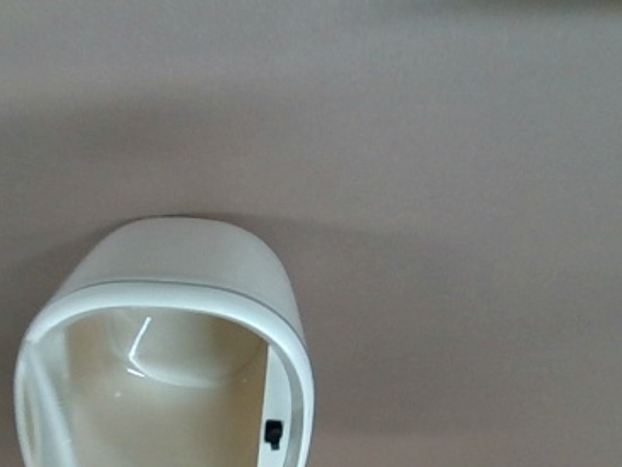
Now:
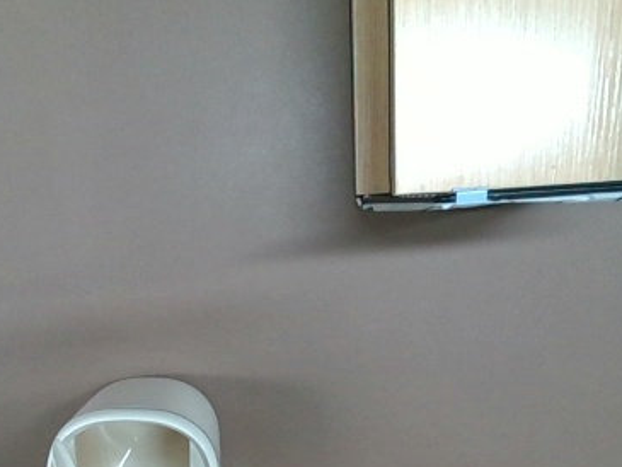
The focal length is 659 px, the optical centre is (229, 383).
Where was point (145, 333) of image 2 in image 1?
[183, 141]
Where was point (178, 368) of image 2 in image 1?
[233, 204]
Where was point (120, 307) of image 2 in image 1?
[141, 93]
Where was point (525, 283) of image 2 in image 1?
out of view
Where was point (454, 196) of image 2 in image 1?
out of view
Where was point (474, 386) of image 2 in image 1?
out of view
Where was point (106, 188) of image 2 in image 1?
out of view
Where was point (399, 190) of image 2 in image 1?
out of view
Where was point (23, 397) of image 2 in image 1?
out of view
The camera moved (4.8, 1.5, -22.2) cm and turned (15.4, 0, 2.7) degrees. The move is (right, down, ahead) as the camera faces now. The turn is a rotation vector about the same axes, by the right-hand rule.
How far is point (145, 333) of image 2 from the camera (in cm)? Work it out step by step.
Match in image 1: (183, 141)
Lens distortion: small
Corrected for the turn = (183, 141) rotated by (-15.4, 0, -2.7) degrees = (179, 330)
Shift in x = 179 - 145 = 34 px
Pixels from centre = 179 - 229 = -50 px
Depth = (focal length × move right - pixels from centre × move ahead) / shift = (659 × 4.8 - (-50) × (-22.2)) / 34 = (3163.2 - 1110) / 34 = 2053.2 / 34 = 60.4 cm
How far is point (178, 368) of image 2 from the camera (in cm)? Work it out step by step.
Match in image 1: (233, 204)
Lens distortion: small
Corrected for the turn = (233, 204) rotated by (-15.4, 0, -2.7) degrees = (229, 385)
Shift in x = 229 - 178 = 51 px
Pixels from centre = 229 - 229 = 0 px
Depth = (focal length × move right - pixels from centre × move ahead) / shift = (659 × 4.8 - 0 × (-22.2)) / 51 = (3163.2 - 0) / 51 = 3163.2 / 51 = 62.0 cm
